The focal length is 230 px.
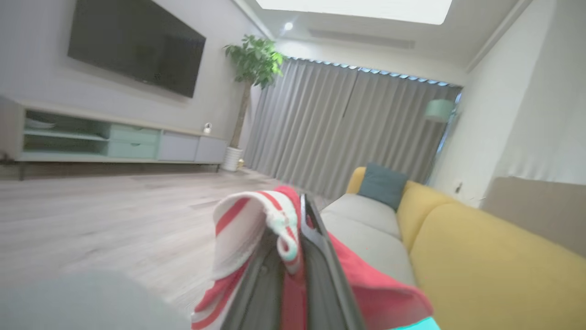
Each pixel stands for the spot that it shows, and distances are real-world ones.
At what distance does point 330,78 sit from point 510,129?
8.938 feet

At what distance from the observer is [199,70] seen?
263.0cm

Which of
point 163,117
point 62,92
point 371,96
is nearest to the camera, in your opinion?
point 62,92

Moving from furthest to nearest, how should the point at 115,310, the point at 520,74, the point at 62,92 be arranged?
the point at 62,92, the point at 520,74, the point at 115,310

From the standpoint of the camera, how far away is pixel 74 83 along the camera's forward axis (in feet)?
5.617

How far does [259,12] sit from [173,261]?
3449mm

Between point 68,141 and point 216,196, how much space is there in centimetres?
123.3

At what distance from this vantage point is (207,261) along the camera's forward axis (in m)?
1.207

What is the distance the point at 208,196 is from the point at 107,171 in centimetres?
92.3

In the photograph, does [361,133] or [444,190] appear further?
[361,133]

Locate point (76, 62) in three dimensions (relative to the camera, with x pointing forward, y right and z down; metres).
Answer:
(1.676, -1.702, -0.954)

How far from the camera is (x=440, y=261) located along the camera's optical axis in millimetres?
831

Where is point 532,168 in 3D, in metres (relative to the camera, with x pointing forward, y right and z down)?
(1.207, 1.339, -0.088)

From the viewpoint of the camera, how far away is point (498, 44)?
2103 mm

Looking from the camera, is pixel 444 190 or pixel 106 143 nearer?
pixel 106 143

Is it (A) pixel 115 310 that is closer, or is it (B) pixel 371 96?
(A) pixel 115 310

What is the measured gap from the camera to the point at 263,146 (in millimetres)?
4059

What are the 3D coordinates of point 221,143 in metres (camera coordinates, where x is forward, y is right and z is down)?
(3.005, -0.957, -0.543)

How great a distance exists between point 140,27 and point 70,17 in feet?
1.636

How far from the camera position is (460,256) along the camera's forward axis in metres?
0.701

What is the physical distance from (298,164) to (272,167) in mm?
507

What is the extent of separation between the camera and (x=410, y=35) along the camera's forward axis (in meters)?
2.688

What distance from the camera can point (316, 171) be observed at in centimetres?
376.4
